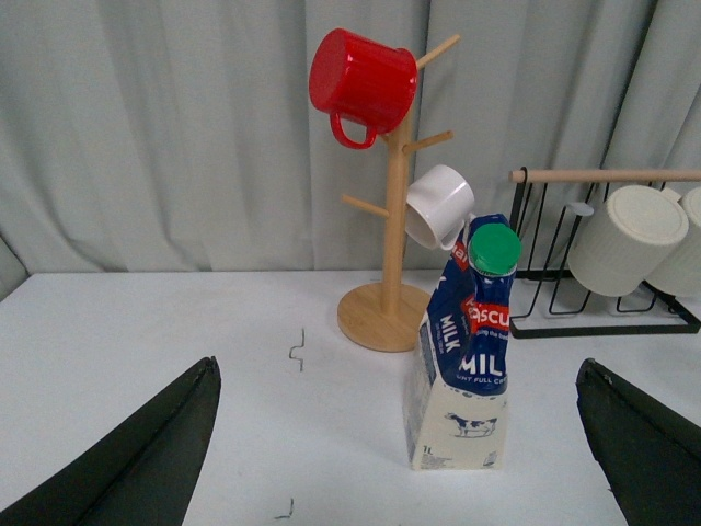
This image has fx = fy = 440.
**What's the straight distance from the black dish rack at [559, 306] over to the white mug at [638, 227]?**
6.4 inches

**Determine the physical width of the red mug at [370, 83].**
3.5 inches

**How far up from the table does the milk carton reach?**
8.2 inches

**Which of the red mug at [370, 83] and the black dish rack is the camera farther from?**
the black dish rack

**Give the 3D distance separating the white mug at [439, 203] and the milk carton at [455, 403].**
8.7 inches

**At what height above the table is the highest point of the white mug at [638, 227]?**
6.6 inches

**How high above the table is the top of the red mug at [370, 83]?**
11.9 inches

